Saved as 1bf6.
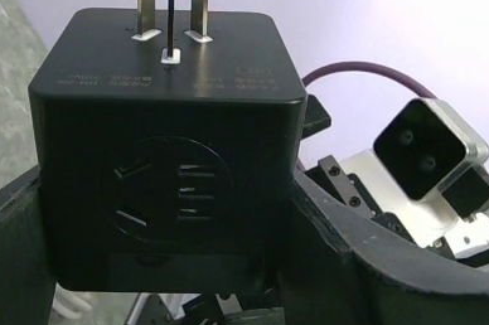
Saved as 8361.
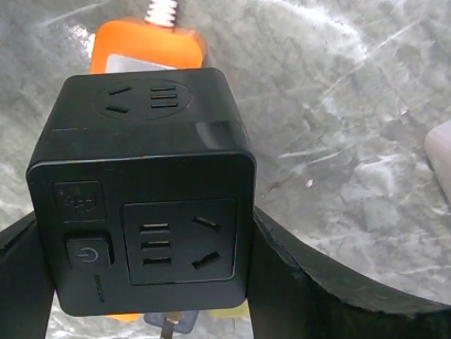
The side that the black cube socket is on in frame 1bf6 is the left.
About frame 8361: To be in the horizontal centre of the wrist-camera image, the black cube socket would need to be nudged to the right.
